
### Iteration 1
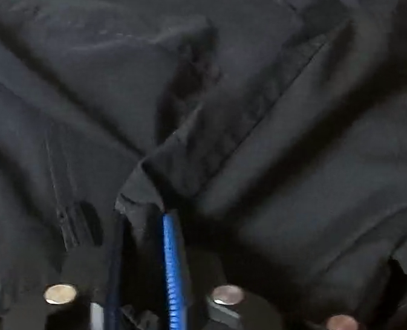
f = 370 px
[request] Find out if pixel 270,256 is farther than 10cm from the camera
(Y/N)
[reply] Y

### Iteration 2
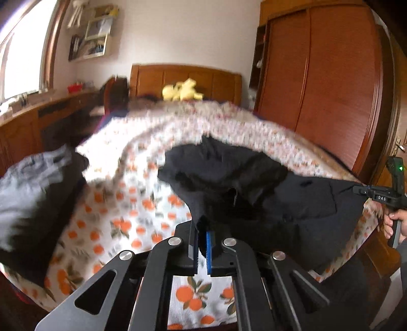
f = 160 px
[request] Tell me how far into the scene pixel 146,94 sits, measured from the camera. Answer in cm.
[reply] roughly 161.8cm
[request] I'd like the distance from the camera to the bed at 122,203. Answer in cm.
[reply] roughly 33.7cm
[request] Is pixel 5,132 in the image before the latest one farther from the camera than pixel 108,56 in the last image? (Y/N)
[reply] N
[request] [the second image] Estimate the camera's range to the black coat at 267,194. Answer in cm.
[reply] roughly 37.2cm
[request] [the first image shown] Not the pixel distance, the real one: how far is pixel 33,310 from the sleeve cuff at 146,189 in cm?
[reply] roughly 6.5cm
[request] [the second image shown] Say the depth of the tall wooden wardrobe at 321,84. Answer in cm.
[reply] roughly 81.5cm
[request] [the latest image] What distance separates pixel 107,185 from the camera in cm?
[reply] roughly 37.5cm
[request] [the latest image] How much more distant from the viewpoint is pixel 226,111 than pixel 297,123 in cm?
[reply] roughly 46.0cm
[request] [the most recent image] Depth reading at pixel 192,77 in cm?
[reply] roughly 174.5cm
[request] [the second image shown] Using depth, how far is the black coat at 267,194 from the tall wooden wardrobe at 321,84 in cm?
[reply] roughly 114.7cm
